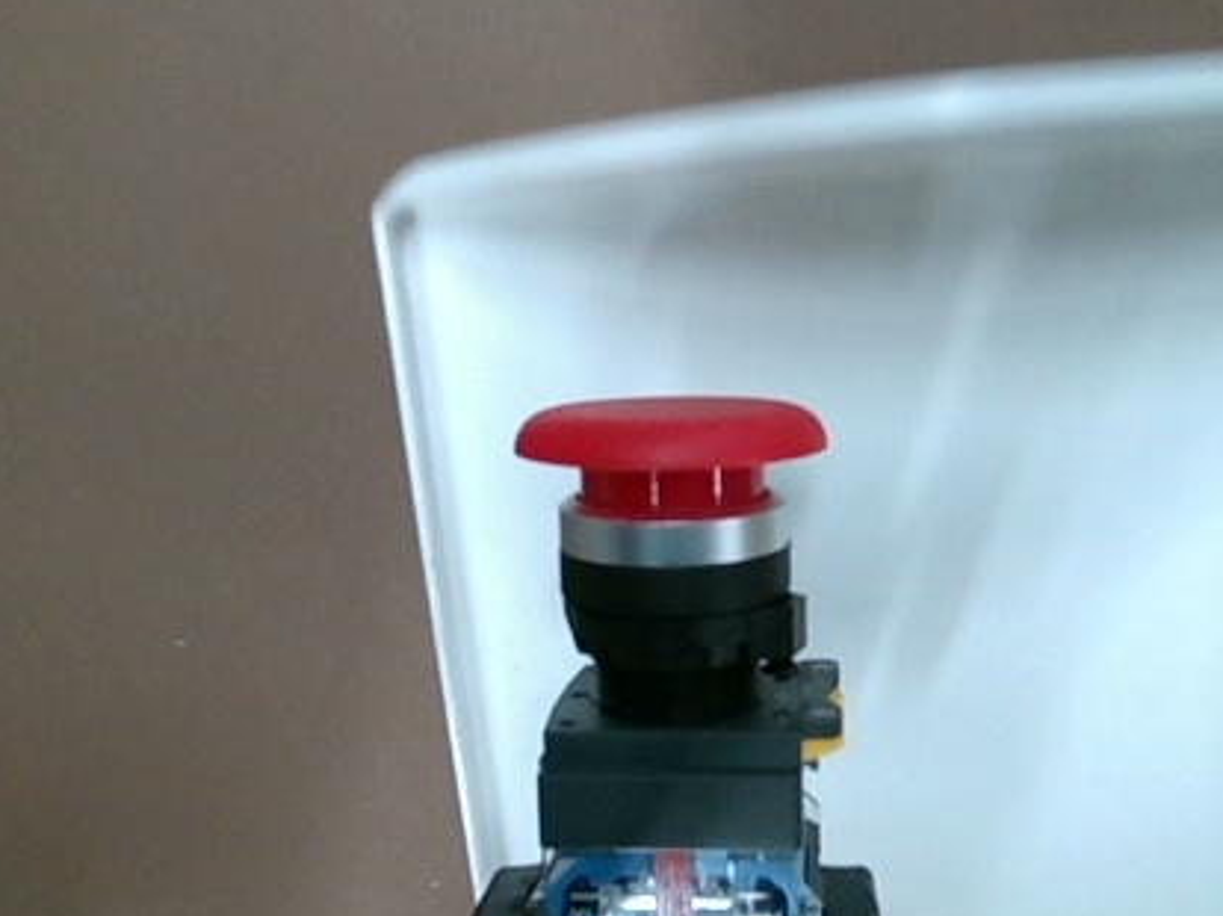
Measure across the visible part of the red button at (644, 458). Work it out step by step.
Physical size ≈ 3.2 cm
Opposite edges: (530, 458), (787, 458)
Apparent size = 787 − 530 = 257 px
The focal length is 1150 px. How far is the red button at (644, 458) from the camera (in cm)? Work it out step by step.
Distance = focal length × physical size ÷ apparent size = 1150 × 3.2 ÷ 257 = 14.3 cm
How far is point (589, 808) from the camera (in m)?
0.14
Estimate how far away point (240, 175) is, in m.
0.32
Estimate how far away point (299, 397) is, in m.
0.33
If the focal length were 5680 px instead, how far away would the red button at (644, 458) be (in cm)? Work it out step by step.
Distance = focal length × physical size ÷ apparent size = 5680 × 3.2 ÷ 257 = 70.7 cm
